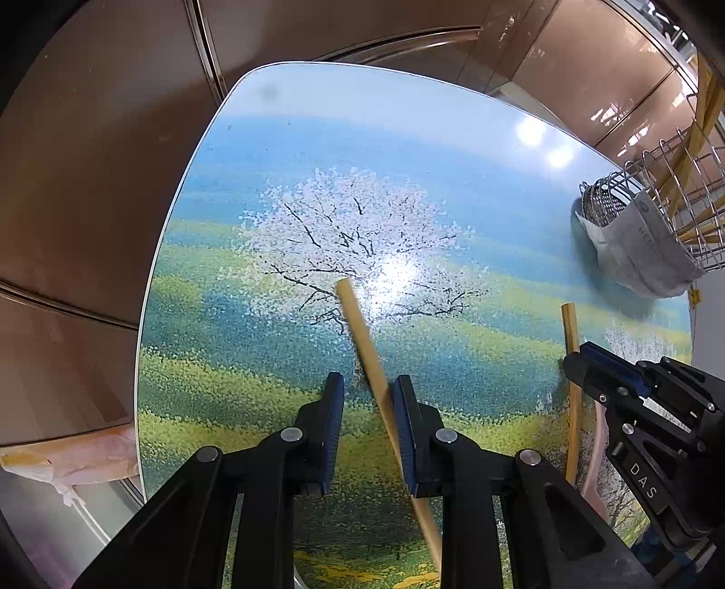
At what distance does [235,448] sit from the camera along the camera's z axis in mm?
115

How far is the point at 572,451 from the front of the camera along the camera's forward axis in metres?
0.13

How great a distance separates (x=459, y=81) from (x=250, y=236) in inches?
27.00

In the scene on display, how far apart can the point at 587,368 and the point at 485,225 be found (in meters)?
0.11

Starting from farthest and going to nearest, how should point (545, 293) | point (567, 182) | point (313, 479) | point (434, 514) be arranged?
point (567, 182) > point (545, 293) > point (434, 514) > point (313, 479)

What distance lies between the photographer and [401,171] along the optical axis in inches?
6.07

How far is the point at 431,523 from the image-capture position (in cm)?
11.4

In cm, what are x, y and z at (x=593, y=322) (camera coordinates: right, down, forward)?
(16.4, 1.0, 15.4)

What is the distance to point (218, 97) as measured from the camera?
0.17m

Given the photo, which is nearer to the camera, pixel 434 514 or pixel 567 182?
pixel 434 514

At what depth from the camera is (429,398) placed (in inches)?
5.19

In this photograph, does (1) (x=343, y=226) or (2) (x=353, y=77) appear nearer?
(1) (x=343, y=226)

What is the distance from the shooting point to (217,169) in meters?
0.14

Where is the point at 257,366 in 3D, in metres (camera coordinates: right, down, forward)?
(-0.053, 0.028, 0.125)

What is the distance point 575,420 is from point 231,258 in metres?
0.23

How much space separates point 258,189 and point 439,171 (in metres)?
0.11

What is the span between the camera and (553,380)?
0.14 meters
